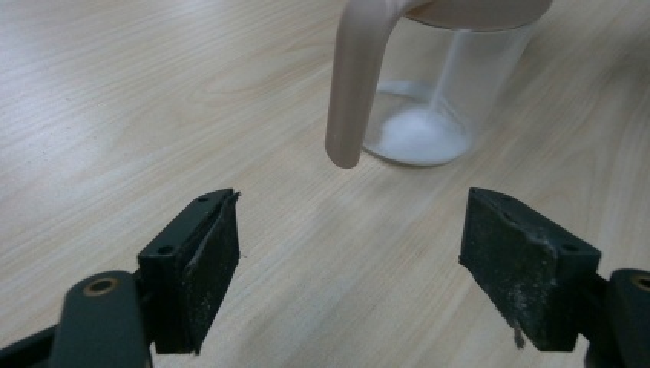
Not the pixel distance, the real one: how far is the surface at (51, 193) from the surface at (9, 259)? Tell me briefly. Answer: Estimated: 34 millimeters.
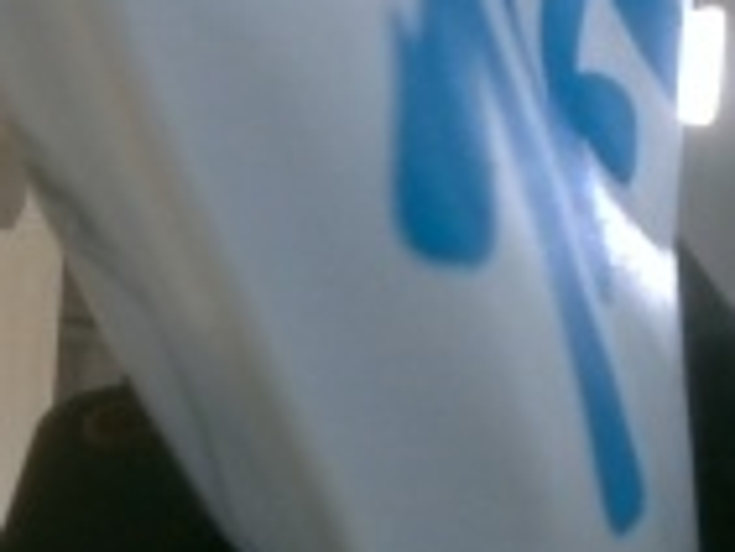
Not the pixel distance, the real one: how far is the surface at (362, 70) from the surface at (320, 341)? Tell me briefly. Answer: Estimated: 15 millimeters.
